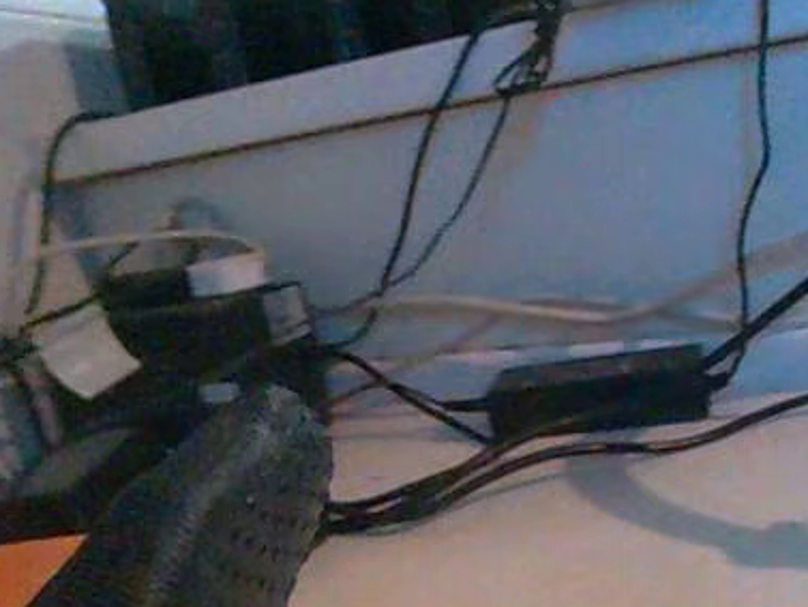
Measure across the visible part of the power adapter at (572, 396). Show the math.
Real span ≈ 13.2 cm
Opposite edges: (483, 407), (711, 380)
Span in pixels = √((711 − 483)² + (407 − 380)²) = 230 px
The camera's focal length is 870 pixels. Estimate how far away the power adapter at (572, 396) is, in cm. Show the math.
Distance from the camera = focal length × real span / span in pixels = 870 × 13.2 / 230 = 49.9 cm
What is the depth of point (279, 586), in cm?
8.8
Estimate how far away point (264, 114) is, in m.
0.569
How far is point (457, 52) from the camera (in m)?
0.508
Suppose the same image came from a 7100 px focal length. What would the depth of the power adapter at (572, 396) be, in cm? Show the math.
Distance from the camera = focal length × real span / span in pixels = 7100 × 13.2 / 230 = 407.5 cm
